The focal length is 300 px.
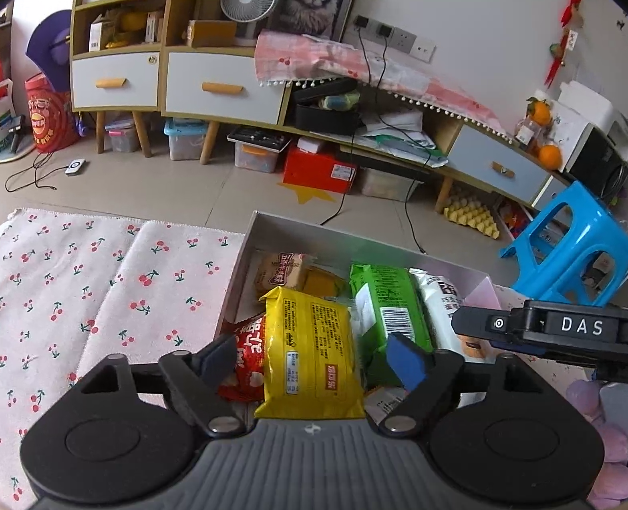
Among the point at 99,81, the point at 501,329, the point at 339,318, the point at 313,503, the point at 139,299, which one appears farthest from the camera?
the point at 99,81

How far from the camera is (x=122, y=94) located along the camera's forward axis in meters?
0.700

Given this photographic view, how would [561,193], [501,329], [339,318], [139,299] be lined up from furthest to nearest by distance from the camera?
[561,193] > [139,299] > [339,318] > [501,329]

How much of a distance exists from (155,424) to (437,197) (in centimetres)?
123.4

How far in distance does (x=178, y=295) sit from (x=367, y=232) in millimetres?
724

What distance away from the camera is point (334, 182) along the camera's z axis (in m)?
0.963

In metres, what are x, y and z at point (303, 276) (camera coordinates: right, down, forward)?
(-0.008, 0.017, 0.234)

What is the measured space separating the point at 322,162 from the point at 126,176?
648 millimetres

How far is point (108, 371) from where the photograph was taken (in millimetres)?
74

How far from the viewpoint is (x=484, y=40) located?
77.2 cm

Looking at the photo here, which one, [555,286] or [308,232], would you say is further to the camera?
[555,286]

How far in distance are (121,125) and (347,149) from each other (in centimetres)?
78.3

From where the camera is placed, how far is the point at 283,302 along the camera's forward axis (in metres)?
0.174

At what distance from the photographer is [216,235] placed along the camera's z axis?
0.277 m

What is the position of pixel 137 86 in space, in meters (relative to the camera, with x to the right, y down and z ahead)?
(-0.538, -0.527, 0.690)

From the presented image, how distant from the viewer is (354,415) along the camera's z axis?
146 mm

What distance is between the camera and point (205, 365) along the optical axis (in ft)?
0.319

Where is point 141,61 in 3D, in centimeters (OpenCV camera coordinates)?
(-50.5, -58.3, 63.4)

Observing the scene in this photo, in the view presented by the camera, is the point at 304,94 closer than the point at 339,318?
No

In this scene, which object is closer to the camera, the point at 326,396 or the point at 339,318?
the point at 326,396

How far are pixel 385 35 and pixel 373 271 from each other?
0.987 m

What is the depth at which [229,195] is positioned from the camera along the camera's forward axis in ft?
2.811

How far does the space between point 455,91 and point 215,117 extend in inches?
30.17
